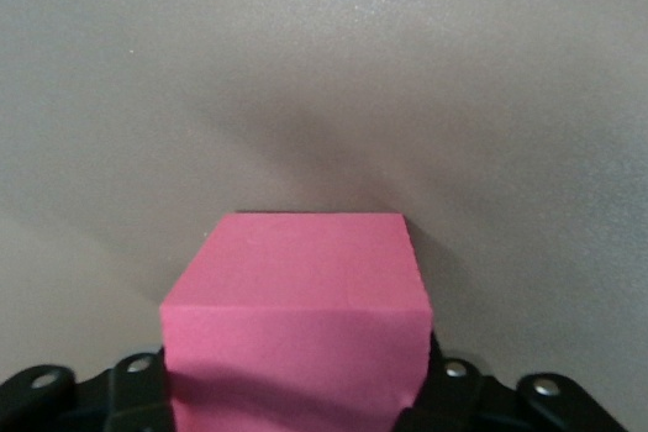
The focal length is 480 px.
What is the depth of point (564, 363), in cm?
16.3
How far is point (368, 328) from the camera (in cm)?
10.6
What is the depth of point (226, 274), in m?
0.121
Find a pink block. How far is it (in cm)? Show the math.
Pixel: (295, 321)
Edges: (163, 329), (430, 329)
Apparent size = 430 - 163 = 267 px
True size ~ 6.0 cm
Distance = focal length * true size / apparent size = 480 * 6.0 / 267 = 10.8 cm
